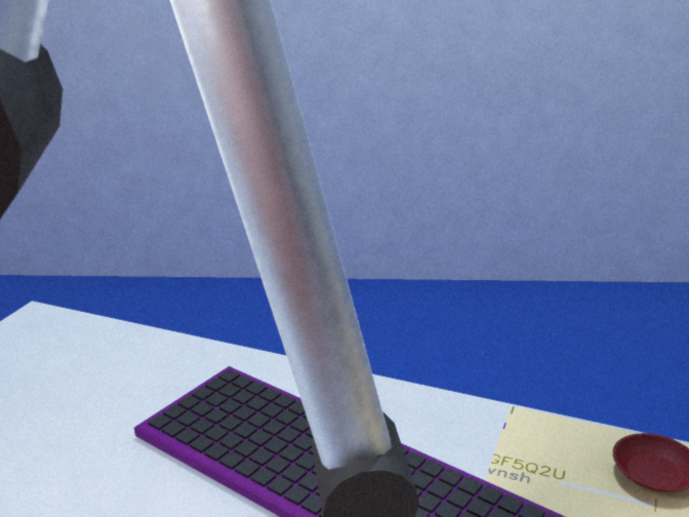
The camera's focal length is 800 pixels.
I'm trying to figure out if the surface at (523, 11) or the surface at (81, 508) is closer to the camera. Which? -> That would be the surface at (81, 508).
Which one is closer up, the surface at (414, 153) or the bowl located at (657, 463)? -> The closer one is the bowl located at (657, 463).
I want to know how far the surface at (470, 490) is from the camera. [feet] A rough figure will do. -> Estimated at 2 feet.
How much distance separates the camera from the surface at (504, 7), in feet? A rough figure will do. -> It's about 8 feet away.
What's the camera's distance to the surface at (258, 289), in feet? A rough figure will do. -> Looks like 10 feet.
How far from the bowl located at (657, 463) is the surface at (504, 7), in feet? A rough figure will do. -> 7 feet or so.
